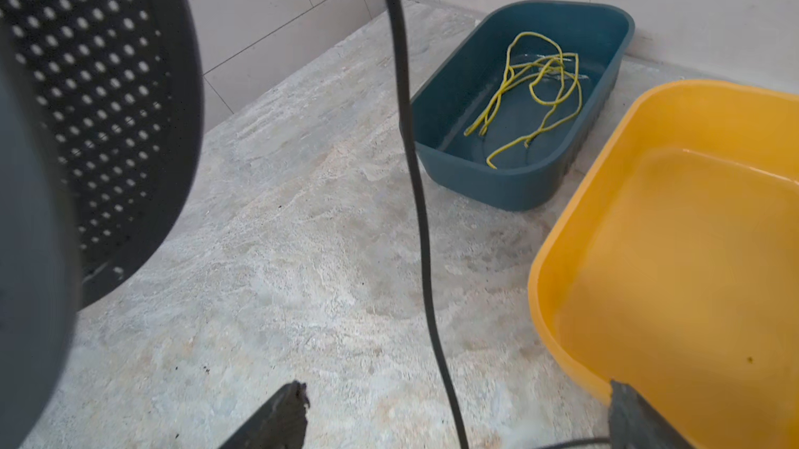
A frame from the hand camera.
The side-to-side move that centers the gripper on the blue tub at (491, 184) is 35 mm right.
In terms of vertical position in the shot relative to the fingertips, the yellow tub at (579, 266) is further up.
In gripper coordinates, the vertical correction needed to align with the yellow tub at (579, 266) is 80 mm down.
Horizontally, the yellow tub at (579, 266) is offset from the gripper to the right.
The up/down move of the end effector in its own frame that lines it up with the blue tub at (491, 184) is 33 mm down.
